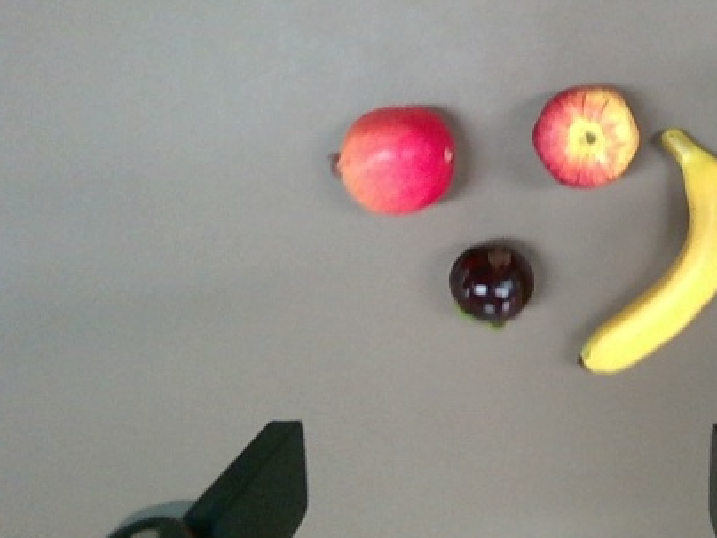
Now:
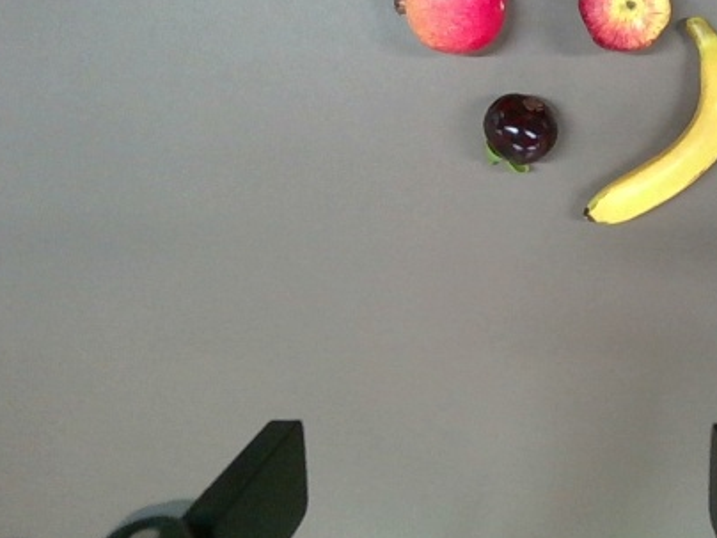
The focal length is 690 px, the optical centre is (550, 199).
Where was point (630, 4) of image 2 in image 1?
[590, 137]
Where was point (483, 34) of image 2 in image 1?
[432, 190]
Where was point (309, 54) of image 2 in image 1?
[253, 226]
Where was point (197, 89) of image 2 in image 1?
[141, 279]
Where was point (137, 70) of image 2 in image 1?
[75, 267]
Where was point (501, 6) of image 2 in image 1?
[447, 156]
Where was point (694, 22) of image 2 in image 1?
[671, 135]
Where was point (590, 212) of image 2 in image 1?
[584, 361]
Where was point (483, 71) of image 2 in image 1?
[444, 220]
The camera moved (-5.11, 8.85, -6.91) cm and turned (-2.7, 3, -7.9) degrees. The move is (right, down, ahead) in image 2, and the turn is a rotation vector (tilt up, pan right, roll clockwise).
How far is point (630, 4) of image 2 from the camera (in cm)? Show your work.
Same point in image 1: (590, 137)
Lens distortion: small
Corrected for the turn = (590, 137) rotated by (2.7, -3, 7.9) degrees = (564, 108)
Shift in y = 108 − 4 = 104 px
Pixels from centre = 108 − 199 = -91 px
Depth = (focal length × move down − pixels from centre × move ahead) ÷ shift = (690 × 8.85 − (-91) × (-6.91)) ÷ 104 = (6106.5 − 628.81) ÷ 104 = 5477.69 ÷ 104 = 52.7 cm
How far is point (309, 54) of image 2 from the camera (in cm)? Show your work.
Same point in image 1: (253, 226)
Lens distortion: small
Corrected for the turn = (253, 226) rotated by (2.7, -3, 7.9) degrees = (210, 149)
Shift in x = 210 − 309 = -99 px
Pixels from centre = 210 − 550 = -340 px
Depth = (focal length × move right − pixels from centre × move ahead) ÷ shift = (690 × (-5.11) − (-340) × (-6.91)) ÷ (-99) = (-3525.9 − 2349.4) ÷ (-99) = -5875.3 ÷ (-99) = 59.3 cm
